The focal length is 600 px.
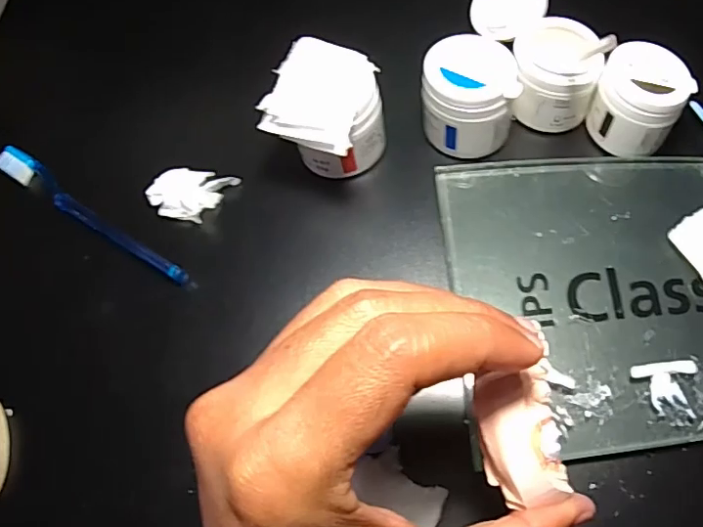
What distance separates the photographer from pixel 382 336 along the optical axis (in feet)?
0.439

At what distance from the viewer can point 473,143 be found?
0.955 ft

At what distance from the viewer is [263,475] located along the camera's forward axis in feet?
0.423

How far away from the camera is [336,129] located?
0.262 m

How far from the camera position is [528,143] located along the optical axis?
31.8cm

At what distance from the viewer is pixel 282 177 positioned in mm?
325

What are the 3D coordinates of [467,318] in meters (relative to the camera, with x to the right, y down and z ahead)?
(0.028, 0.013, 0.143)

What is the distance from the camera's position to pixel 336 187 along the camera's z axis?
31.6 centimetres

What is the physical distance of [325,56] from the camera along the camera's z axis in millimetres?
273

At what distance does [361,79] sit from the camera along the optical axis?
27.0 centimetres

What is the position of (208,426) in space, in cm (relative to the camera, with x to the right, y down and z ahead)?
(-3.7, 4.0, 14.7)
